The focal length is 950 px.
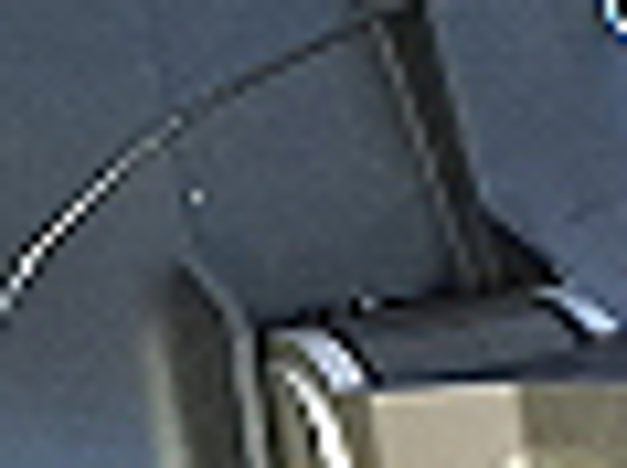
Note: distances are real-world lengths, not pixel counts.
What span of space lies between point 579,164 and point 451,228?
0.348 ft

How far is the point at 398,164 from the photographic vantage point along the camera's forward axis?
1.992ft

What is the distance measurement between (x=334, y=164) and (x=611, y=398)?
1.005 ft

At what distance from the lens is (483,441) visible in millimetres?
349

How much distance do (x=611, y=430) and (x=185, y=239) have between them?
0.830 ft

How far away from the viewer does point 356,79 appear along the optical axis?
61.8 centimetres

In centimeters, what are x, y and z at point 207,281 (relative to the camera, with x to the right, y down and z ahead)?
(-5.3, 2.4, 47.3)

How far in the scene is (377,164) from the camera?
599 mm

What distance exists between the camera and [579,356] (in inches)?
15.42

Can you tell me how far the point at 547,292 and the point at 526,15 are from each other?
0.229m

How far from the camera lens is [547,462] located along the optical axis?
0.330 metres

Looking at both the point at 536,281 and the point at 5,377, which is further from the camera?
the point at 536,281

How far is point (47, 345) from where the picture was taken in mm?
444

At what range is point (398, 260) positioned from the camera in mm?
582

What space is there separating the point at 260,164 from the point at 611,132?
0.846 feet

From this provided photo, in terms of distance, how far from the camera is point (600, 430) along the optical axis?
310mm

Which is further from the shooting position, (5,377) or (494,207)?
(494,207)

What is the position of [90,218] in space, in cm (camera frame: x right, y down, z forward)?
(-11.2, -0.8, 47.2)

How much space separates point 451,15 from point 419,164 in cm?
9.9

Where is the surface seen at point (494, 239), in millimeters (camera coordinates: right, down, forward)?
(110, 3, 592)
